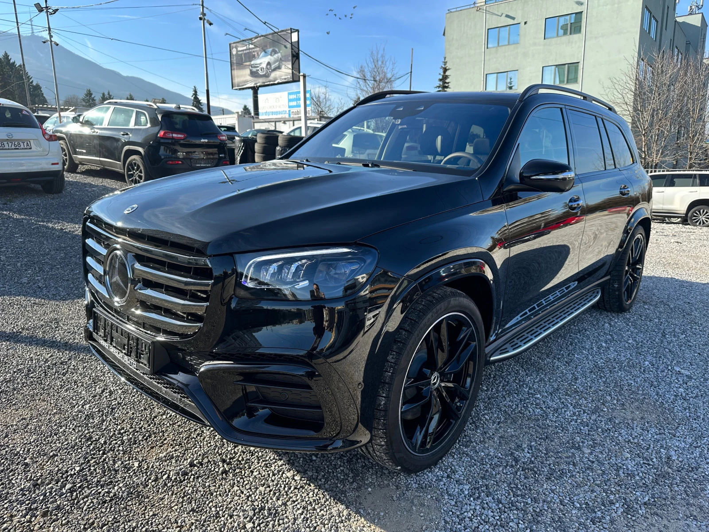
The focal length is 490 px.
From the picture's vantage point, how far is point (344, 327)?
5.89ft

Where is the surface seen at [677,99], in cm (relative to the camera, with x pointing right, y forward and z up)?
(1574, 2380, 809)

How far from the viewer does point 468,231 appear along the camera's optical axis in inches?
91.0

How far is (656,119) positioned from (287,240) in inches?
1092

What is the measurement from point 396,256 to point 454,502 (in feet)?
3.70

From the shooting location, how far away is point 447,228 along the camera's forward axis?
7.25ft

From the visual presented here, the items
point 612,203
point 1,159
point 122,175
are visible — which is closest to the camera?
point 612,203

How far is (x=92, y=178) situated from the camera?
38.2 ft

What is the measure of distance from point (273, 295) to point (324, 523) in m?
0.99

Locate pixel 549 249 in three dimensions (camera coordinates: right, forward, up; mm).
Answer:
(1211, 3029, 100)

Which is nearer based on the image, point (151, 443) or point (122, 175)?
point (151, 443)

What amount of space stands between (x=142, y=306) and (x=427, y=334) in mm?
1241

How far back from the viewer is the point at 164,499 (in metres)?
2.09

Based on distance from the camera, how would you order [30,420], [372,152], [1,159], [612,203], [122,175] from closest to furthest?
[30,420] → [372,152] → [612,203] → [1,159] → [122,175]

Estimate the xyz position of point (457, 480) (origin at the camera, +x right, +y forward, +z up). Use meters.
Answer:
(0.48, 2.29, -1.00)

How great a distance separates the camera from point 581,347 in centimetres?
389

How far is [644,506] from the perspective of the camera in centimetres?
216

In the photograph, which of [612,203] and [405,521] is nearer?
[405,521]

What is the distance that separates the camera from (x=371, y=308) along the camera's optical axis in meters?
1.84

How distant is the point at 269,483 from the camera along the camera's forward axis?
222 cm

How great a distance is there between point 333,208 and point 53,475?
1750mm

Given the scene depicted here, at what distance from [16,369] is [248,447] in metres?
1.80
